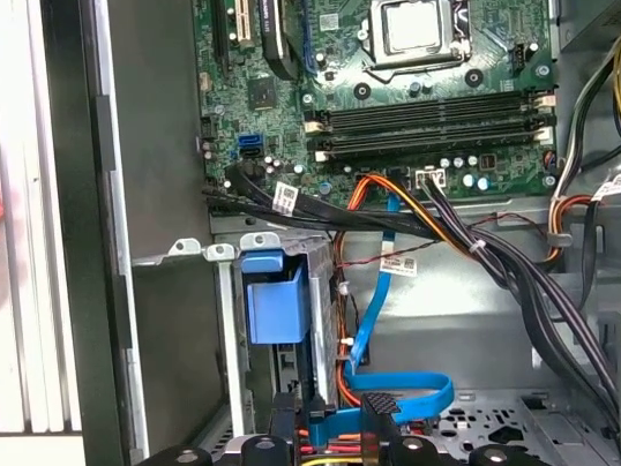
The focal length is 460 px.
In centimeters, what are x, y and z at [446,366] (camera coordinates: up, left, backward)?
(-10.0, -10.1, -34.2)

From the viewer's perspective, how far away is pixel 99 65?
19.2 cm

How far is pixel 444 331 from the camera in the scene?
341 millimetres

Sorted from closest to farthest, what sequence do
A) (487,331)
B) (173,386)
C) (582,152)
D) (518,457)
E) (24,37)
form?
1. (518,457)
2. (173,386)
3. (582,152)
4. (487,331)
5. (24,37)

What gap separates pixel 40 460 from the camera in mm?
393

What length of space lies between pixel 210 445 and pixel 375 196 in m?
0.19

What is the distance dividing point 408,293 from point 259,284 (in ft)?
0.58

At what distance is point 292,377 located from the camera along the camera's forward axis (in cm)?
20.1

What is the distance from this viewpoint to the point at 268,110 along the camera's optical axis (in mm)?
335

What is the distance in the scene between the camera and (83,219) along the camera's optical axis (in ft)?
0.62

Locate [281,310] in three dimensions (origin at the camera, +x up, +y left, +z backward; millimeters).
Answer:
(-33, 13, -195)

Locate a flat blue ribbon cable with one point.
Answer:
(420, 406)

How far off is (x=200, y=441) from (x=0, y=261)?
264 millimetres

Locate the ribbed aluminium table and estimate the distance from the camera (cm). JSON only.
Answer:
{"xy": [15, 337], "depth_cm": 40.1}

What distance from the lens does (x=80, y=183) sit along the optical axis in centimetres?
18.8

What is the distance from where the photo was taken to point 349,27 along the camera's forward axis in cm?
32.5

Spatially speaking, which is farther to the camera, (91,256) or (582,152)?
(582,152)

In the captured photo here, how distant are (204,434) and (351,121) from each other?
23.0 centimetres

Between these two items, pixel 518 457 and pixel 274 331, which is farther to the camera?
pixel 274 331
